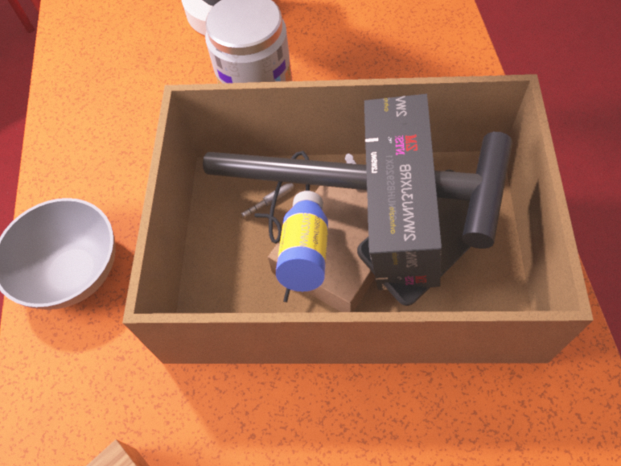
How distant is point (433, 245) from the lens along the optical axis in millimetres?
493

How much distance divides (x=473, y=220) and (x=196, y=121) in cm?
32.4

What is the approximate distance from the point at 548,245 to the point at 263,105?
0.32 metres

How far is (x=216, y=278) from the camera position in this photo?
0.63 meters

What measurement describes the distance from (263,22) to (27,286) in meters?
0.37

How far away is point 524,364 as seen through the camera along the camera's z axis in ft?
1.87

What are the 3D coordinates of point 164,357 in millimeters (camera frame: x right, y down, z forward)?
(-142, 121, 571)

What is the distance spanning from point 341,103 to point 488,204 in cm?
20.1

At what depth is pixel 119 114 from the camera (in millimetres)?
751

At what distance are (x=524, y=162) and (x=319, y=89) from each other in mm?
225

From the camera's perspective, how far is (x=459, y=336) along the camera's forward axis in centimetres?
50.1

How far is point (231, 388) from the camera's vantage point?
0.57 metres

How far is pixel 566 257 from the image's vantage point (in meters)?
0.50

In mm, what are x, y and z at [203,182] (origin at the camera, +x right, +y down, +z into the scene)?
(-127, -60, 690)

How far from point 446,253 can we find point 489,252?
2.47 inches

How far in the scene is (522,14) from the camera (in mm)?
1941

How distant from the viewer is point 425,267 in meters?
0.53

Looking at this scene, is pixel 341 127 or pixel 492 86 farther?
pixel 341 127

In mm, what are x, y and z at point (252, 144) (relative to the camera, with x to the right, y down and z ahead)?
(-67, -103, 683)
